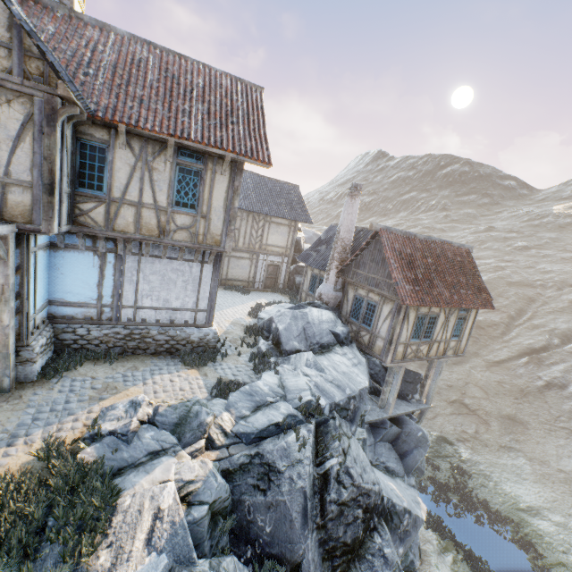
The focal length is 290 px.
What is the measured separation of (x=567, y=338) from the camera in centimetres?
3262

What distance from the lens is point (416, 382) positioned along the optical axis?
16719 mm

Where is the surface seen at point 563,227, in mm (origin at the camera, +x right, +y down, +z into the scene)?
(62221, -13126, 64125)

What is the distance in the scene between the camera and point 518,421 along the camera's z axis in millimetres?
25141

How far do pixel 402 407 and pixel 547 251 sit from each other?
6068 centimetres

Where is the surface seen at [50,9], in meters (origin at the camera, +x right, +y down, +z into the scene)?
(-6.59, -7.75, 8.01)

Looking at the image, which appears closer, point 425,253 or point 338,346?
point 338,346

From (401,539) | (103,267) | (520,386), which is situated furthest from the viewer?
(520,386)

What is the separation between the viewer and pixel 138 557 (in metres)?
4.22

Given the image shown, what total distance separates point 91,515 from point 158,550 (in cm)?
117

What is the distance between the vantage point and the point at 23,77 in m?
6.00

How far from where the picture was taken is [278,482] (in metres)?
6.04

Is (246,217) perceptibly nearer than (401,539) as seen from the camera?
No

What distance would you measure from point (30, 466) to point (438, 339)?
15.5 meters

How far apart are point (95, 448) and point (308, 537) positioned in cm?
461

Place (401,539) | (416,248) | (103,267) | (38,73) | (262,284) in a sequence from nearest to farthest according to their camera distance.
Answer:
(38,73)
(103,267)
(401,539)
(416,248)
(262,284)

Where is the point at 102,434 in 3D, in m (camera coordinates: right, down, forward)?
(-3.78, 3.06, 5.88)

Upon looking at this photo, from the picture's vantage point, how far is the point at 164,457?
580 centimetres

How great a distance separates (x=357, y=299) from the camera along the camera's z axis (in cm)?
1494

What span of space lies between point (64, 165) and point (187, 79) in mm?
4826

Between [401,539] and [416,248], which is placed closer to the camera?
[401,539]

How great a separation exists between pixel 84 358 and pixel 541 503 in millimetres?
27665

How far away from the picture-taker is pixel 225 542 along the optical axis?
5465 mm
